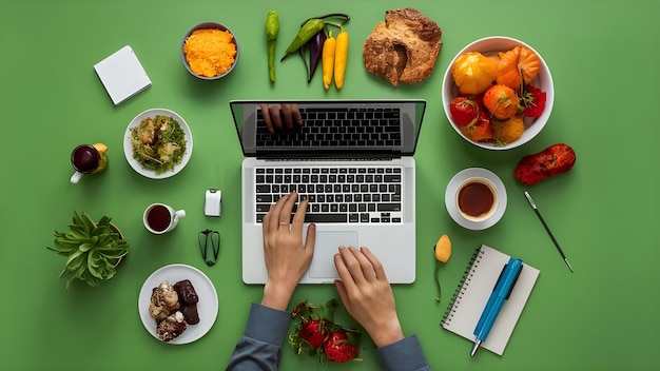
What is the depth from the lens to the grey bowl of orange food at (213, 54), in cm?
138.6
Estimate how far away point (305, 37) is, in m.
1.39
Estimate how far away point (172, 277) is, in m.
1.37
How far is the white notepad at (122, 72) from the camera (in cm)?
142.7
